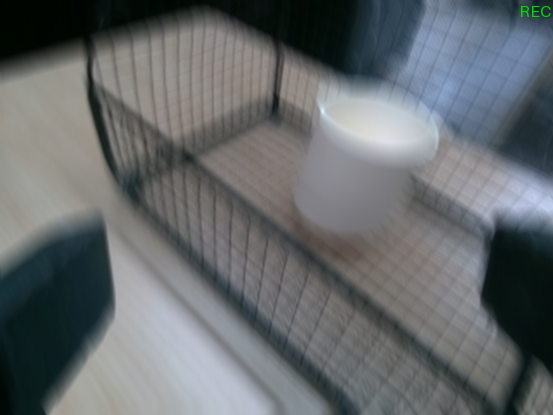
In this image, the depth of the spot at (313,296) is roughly 0.268 m.
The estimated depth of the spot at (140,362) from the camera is 0.227 m.
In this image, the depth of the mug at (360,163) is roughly 0.235 m.
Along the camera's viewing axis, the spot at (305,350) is 0.242 m out.
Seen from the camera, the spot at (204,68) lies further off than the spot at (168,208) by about 0.176 m.
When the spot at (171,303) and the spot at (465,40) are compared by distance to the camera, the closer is the spot at (171,303).
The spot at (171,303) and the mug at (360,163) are 0.157 m apart.
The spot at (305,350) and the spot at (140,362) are 0.103 m apart.
